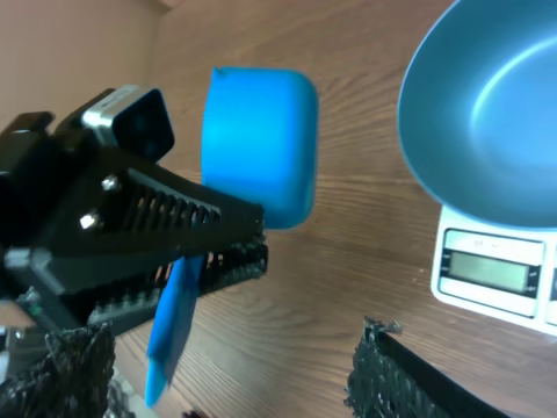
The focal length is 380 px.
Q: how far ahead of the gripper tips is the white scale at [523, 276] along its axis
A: 0.154 metres
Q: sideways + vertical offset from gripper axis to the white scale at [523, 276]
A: 0.205 metres right, 0.086 metres down
